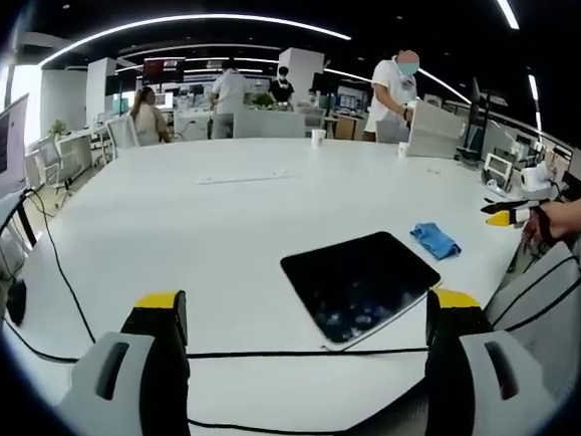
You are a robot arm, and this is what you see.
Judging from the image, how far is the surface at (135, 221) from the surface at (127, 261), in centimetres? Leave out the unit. 13.4
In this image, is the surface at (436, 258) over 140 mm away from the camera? yes
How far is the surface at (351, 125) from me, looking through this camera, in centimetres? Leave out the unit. 391.7
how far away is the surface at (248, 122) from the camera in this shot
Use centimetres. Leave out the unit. 109.9
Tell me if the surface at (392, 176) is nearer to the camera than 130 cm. yes
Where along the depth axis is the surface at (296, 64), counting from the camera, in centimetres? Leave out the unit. 405.9
